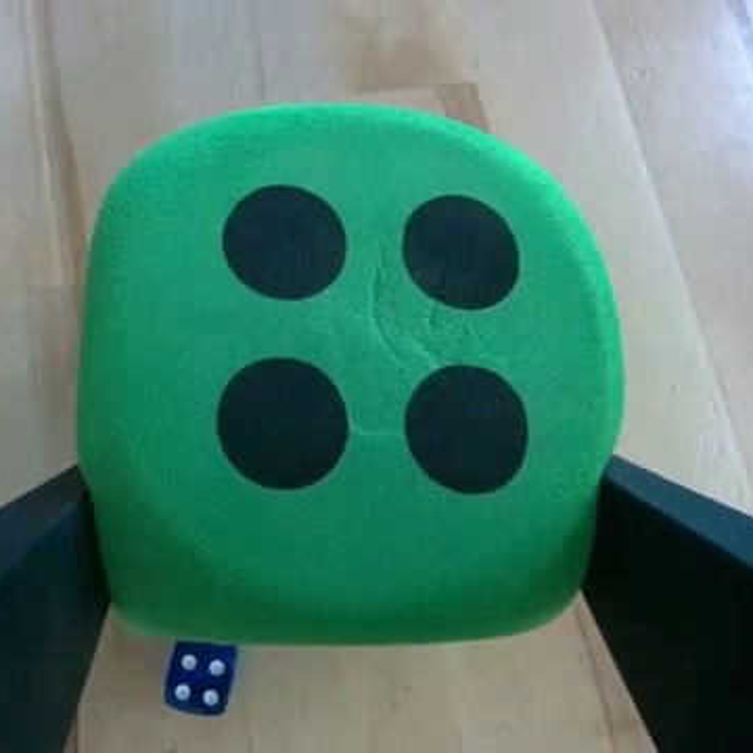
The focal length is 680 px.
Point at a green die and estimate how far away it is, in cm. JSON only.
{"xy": [348, 377], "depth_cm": 9.0}
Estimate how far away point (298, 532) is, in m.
0.087
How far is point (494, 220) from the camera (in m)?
0.095
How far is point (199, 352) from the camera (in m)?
0.090
